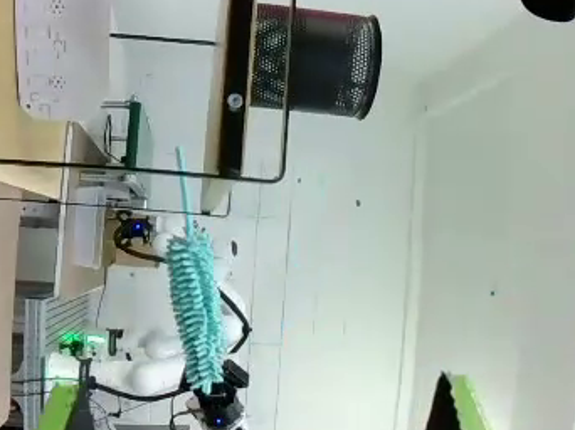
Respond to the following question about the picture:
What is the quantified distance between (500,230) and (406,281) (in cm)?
147.5

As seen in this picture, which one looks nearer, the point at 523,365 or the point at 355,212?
the point at 523,365

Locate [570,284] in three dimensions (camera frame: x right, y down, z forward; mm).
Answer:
(1120, 264, 2208)

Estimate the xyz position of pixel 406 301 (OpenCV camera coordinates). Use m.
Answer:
(0.861, 0.620, 4.296)

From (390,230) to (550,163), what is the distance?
199.1cm

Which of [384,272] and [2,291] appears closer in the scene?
[2,291]

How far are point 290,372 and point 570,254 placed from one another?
8.089 feet

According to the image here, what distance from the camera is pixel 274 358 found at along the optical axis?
4208 mm

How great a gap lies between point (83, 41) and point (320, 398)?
4.03 m

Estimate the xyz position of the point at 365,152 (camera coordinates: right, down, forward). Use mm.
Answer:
(571, -460, 4374)

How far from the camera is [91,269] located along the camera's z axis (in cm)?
236.9

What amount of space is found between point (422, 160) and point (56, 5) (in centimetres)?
394.9

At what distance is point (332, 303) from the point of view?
4.28 meters

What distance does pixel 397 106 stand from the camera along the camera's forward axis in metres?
4.39

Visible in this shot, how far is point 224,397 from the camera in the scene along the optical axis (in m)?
1.03

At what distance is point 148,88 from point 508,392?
3112mm

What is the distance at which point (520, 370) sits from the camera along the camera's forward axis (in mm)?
2579

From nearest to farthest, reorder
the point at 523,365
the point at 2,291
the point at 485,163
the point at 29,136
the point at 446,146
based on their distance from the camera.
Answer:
the point at 29,136, the point at 2,291, the point at 523,365, the point at 485,163, the point at 446,146

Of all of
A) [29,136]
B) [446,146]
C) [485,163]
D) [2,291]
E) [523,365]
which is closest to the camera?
[29,136]

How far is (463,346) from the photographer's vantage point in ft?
10.84

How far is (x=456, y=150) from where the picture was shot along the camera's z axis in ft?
11.84

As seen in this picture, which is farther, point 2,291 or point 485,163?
point 485,163

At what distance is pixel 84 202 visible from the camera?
2253 millimetres
